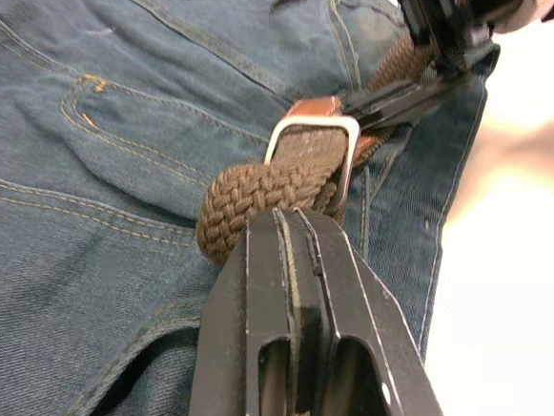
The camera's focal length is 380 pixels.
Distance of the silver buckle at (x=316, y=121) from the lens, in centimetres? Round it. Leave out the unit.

18

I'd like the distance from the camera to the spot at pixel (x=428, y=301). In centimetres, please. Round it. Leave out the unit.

18

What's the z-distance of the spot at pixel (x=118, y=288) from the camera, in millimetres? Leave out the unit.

152

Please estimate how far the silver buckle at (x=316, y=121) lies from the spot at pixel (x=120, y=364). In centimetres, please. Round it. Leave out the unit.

13

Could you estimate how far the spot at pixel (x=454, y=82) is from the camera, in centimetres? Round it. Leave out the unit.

22

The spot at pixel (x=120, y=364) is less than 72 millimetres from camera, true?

No

